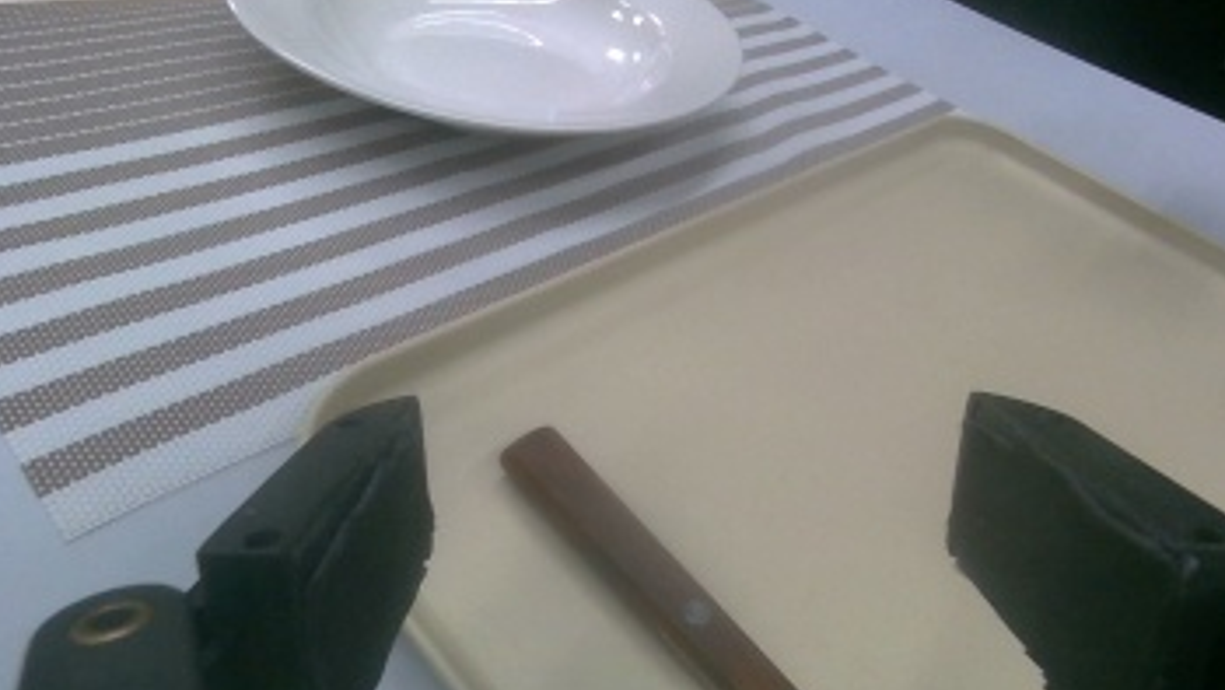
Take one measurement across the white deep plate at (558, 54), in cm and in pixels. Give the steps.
Real span ≈ 18.7 cm
Opposite edges: (278, 54), (736, 54)
Span in the image = 736 − 278 = 458 px
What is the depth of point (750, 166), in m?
0.34
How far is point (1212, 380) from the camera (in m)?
0.29
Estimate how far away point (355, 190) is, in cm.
26.9
